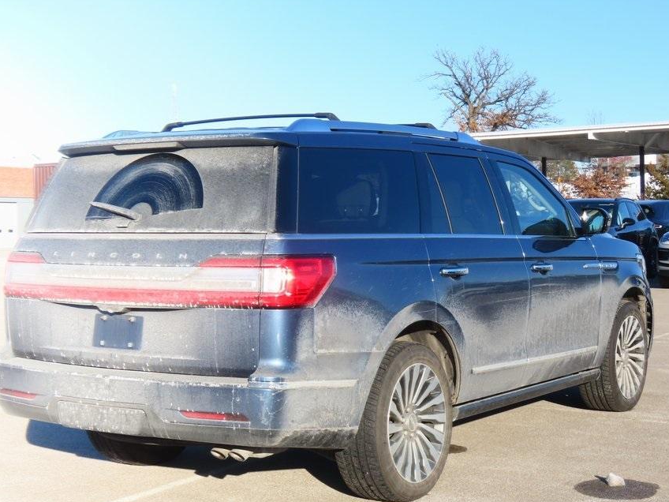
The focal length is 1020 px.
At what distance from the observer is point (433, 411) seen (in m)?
5.55

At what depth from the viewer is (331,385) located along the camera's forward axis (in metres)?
4.85

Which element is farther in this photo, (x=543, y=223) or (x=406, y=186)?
(x=543, y=223)

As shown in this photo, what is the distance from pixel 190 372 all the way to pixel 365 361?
2.82 feet

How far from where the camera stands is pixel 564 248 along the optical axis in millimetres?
7031

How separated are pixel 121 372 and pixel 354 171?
62.8 inches

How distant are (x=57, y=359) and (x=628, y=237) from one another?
1813 centimetres

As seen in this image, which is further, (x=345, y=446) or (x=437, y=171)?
(x=437, y=171)

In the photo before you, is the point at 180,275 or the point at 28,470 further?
the point at 28,470

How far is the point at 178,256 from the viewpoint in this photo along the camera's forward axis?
4.88m

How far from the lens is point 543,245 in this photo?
266 inches

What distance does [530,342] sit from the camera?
6508 millimetres

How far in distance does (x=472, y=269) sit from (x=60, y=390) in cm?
240

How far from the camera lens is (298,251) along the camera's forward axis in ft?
15.6

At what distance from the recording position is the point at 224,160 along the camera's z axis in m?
5.05

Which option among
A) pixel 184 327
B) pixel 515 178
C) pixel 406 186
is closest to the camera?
pixel 184 327

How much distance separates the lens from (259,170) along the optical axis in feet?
16.3

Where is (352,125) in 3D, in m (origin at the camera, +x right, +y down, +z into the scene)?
(0.10, -0.69, 5.65)

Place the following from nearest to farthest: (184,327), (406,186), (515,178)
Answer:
(184,327)
(406,186)
(515,178)

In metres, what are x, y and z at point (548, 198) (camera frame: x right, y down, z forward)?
(1.50, -0.37, 7.18)

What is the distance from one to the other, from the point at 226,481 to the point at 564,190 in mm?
47996

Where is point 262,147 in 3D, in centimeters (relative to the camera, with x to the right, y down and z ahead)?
(-36, -51, 502)

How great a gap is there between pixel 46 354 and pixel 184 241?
106 cm
